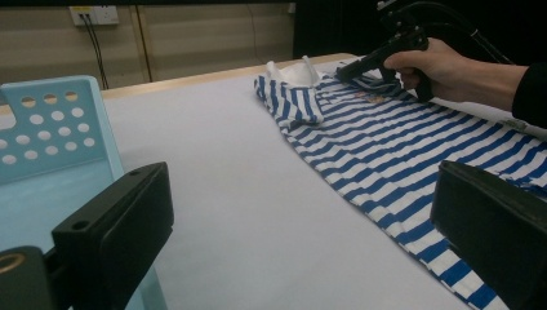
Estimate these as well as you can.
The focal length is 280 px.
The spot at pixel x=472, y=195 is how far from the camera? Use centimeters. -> Around 7.5 centimeters
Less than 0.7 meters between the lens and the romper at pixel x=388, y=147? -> Yep
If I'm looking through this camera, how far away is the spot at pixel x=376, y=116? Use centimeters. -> Around 39.6 centimeters
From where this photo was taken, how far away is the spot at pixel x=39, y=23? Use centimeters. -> Around 107.9 centimeters
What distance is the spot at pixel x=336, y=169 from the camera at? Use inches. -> Around 11.3 inches
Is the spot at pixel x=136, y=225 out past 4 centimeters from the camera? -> Yep
